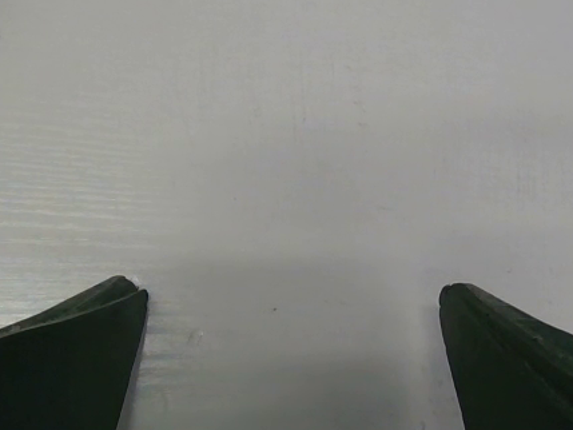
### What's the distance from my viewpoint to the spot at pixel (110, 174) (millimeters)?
Around 163 millimeters.

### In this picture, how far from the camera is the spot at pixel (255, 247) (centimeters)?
Approximately 16.3 centimeters.

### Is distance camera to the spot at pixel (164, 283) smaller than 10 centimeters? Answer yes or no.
No.

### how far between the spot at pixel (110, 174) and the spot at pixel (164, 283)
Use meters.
It's about 0.038 meters.

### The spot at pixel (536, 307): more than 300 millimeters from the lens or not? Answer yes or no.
No.

